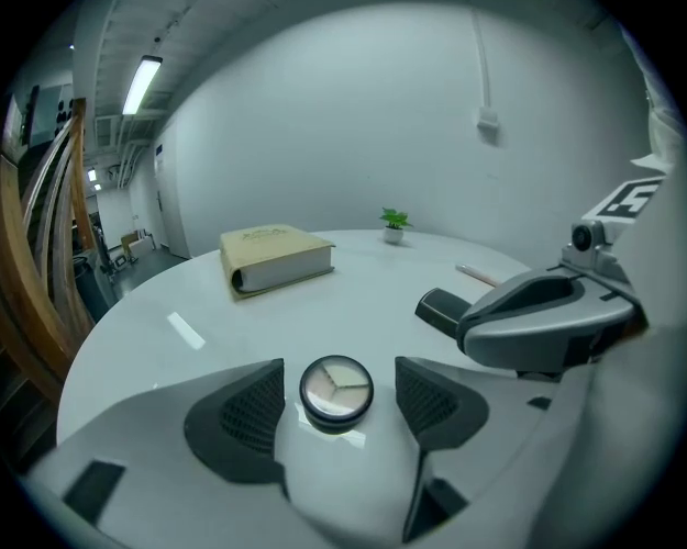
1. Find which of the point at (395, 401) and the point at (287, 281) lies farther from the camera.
point at (287, 281)
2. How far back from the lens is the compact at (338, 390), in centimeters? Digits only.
9.6
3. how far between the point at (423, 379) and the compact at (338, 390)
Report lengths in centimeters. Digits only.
6.0
